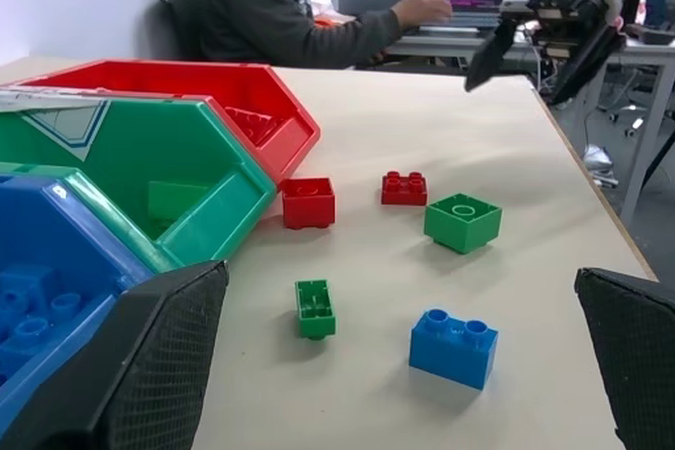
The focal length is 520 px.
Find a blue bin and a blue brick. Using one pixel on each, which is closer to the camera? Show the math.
Blue bin: pixel (37, 272), depth ≈ 18.2 cm
Blue brick: pixel (452, 349), depth ≈ 21.0 cm
Compare the depths: 18.2 < 21.0
Closer to the camera: blue bin
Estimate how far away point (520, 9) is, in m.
0.410
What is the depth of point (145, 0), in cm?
111.3
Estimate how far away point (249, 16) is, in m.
1.152
